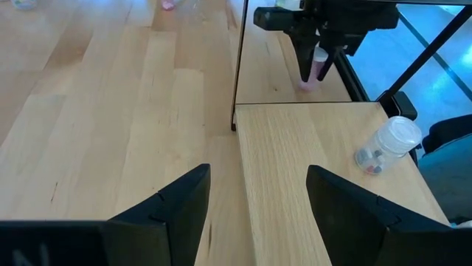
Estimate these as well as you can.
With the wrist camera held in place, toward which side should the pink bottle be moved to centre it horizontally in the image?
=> Left.
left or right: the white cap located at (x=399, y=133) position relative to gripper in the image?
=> Right.
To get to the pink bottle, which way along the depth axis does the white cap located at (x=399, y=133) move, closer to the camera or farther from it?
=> Farther.
